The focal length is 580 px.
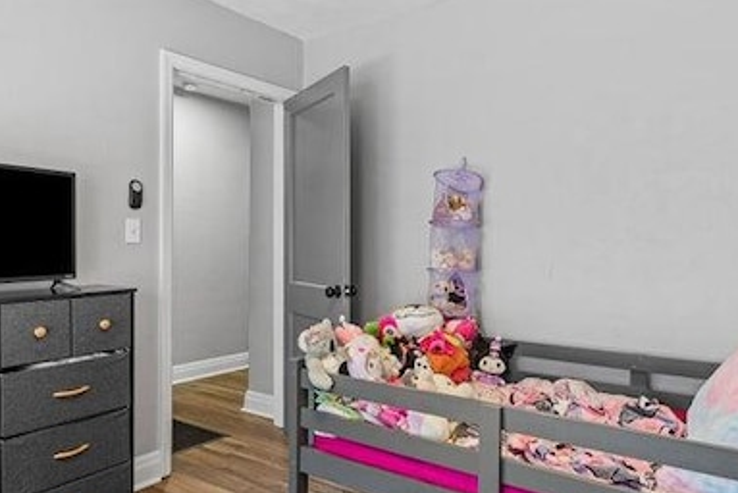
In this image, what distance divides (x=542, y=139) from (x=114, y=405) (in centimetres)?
217

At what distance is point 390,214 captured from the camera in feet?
10.6

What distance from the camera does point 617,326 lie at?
246cm

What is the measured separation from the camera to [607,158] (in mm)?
2493

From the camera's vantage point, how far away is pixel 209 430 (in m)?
3.54

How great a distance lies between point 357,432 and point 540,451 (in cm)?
62

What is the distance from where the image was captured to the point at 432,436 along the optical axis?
6.04 feet

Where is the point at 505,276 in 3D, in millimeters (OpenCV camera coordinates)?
(673, 146, 2795)

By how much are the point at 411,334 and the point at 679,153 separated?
4.37 ft

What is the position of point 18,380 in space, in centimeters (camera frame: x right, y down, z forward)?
(-120, 46, 202)

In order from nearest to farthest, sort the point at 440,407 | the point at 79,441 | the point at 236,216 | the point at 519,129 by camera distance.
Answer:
1. the point at 440,407
2. the point at 79,441
3. the point at 519,129
4. the point at 236,216

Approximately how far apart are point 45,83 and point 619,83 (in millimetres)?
2435

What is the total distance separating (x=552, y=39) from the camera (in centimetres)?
266

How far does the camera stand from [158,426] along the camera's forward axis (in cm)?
286

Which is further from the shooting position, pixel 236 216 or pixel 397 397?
pixel 236 216

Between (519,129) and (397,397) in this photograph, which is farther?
(519,129)

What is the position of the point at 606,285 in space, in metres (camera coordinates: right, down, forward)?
(1.04, 0.17, 2.49)

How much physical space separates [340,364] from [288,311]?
1340 mm

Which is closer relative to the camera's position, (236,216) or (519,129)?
(519,129)

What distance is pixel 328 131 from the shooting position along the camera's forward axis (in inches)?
121

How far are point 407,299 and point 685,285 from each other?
137 cm

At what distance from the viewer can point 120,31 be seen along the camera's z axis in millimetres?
2707

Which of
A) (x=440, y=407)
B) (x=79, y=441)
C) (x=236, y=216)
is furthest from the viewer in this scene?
(x=236, y=216)
